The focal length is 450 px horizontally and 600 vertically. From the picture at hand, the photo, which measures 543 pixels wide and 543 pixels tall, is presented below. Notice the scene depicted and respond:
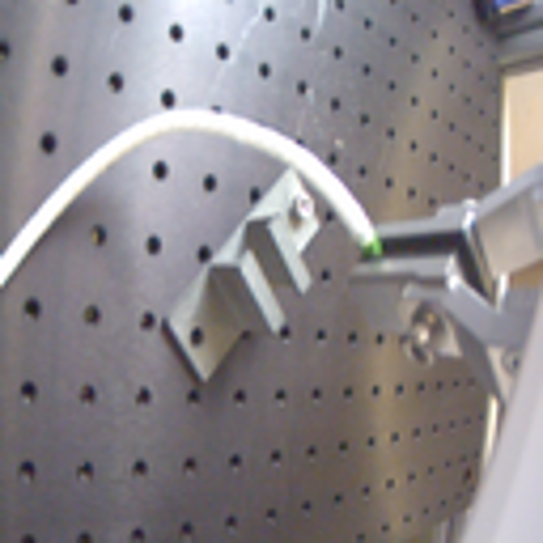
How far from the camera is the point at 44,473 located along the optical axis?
156mm

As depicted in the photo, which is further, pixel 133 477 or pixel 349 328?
pixel 349 328

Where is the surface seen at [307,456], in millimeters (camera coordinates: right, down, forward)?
(18, 76, 242)

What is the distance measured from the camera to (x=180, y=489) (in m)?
0.19

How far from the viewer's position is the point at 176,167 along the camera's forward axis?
0.619 ft

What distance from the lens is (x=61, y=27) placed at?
0.510ft

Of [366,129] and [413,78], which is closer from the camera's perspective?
[366,129]

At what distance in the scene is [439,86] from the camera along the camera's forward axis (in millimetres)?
305

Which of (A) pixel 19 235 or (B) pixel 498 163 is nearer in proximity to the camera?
(A) pixel 19 235

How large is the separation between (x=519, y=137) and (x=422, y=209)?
635 millimetres

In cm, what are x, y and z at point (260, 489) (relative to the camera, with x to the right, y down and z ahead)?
(-0.8, 8.3, 21.9)

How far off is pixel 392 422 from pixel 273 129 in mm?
161

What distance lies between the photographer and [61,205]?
15.2 centimetres

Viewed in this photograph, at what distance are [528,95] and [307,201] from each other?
0.76m

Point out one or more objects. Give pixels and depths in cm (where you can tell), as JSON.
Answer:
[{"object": "cable", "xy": [146, 133]}, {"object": "fixture", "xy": [252, 282], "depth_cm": 18.0}]

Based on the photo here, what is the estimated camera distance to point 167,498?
0.19 meters

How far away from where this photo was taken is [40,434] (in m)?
0.16

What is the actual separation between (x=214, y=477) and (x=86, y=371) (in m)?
0.07
